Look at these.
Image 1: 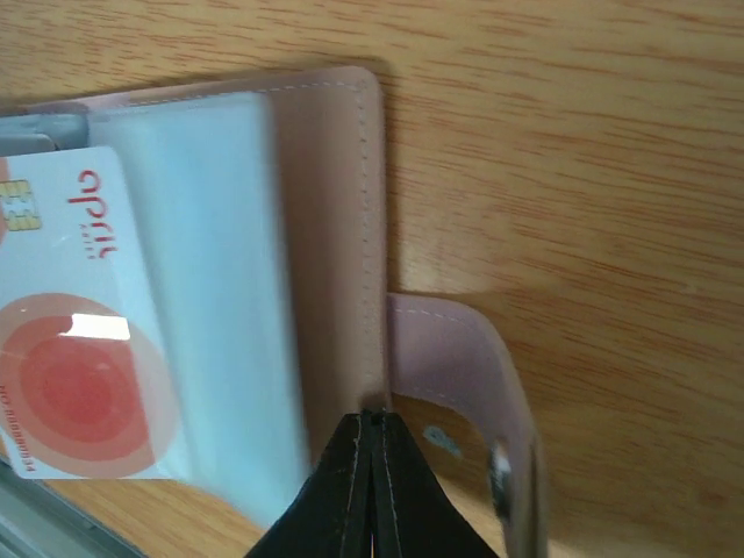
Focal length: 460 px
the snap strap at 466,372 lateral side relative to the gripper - Right.
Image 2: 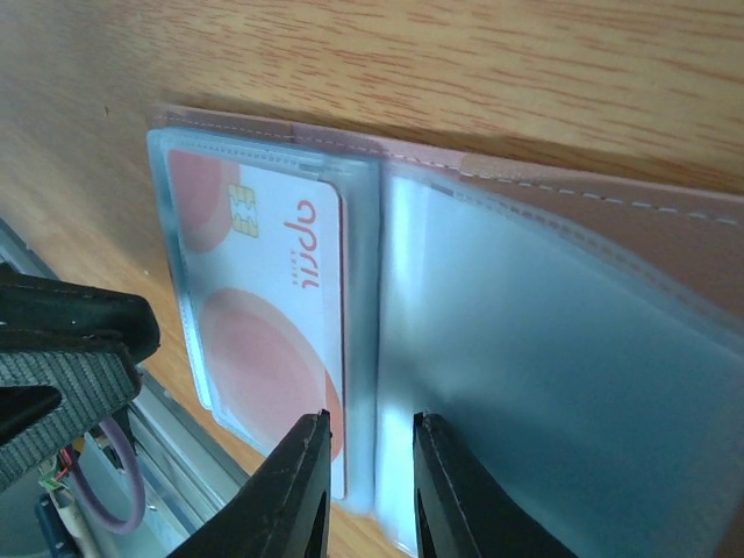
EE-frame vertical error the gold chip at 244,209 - Up by 4.2 cm.
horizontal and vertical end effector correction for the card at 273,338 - Left by 2.4 cm, up by 1.1 cm.
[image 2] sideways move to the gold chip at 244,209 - Left by 2.8 cm.
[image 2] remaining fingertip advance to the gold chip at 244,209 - 2.4 cm.
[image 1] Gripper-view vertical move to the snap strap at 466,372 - Up.
